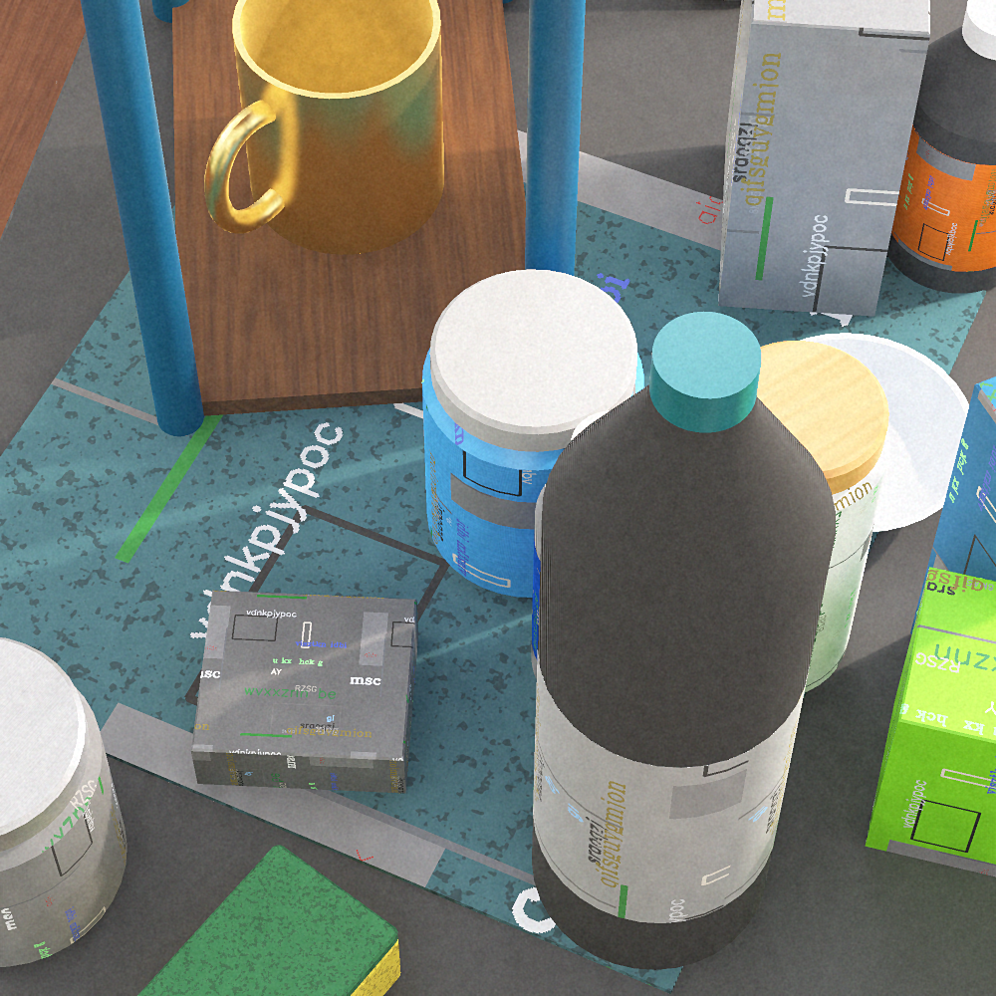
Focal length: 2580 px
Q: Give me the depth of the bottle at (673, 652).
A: 29.6 in.
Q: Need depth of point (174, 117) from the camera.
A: 45.6 in.
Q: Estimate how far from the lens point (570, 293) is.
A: 38.1 in.
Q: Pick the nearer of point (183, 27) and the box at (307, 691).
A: The box at (307, 691).
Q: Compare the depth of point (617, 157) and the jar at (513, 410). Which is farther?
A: Point (617, 157).
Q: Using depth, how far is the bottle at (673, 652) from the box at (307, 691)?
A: 10.0 in.
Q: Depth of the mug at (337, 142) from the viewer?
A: 41.5 in.
